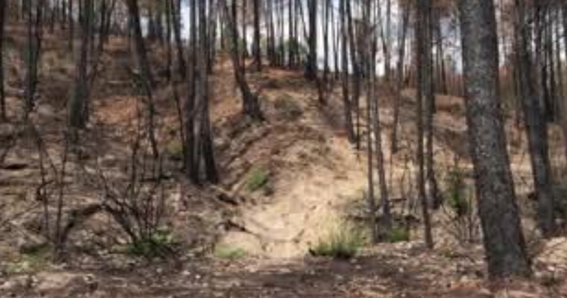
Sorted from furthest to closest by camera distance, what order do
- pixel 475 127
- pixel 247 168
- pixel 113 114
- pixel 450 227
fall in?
pixel 113 114 → pixel 247 168 → pixel 450 227 → pixel 475 127

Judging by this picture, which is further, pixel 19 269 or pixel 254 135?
pixel 254 135

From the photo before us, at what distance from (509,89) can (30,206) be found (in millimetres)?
24060

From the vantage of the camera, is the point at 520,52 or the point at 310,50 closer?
the point at 520,52

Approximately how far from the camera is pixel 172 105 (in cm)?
2069

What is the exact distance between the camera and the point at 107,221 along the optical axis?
9.93 m

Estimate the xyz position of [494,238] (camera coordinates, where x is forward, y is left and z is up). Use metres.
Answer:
(4.54, -1.51, -0.64)

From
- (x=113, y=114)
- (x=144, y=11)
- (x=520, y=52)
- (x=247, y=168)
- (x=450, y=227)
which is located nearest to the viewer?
(x=520, y=52)

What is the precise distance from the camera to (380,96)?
23.0 metres

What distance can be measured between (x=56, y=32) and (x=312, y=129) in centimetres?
1794

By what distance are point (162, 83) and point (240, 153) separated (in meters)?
7.57

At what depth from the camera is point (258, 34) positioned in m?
24.0

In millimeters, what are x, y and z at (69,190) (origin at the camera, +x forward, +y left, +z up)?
(10772, 3449, -660)

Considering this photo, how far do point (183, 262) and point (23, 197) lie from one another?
506 cm

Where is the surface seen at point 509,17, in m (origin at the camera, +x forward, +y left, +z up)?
(19.87, -7.17, 4.19)

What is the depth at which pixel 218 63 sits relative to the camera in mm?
27099

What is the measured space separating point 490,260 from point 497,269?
0.27 feet

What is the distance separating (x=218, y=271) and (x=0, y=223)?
504cm

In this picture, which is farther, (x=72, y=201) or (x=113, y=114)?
(x=113, y=114)

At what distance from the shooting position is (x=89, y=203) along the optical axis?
10247 mm

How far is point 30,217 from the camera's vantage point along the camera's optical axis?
382 inches

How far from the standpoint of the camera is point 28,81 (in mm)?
14139

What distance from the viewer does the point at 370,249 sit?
711 cm
